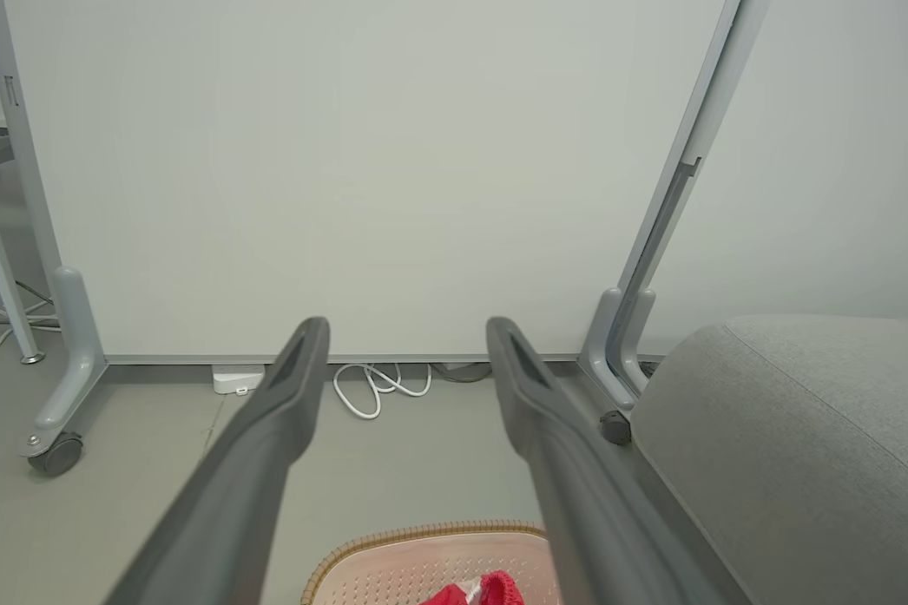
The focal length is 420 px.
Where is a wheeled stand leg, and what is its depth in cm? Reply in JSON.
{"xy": [50, 445], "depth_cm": 58.8}
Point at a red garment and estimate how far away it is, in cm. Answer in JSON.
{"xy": [497, 588], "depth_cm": 39.0}
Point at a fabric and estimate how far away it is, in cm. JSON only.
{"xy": [806, 413], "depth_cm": 42.9}
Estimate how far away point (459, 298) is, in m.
0.80
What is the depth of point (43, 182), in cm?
58.0
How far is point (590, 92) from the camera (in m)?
0.65
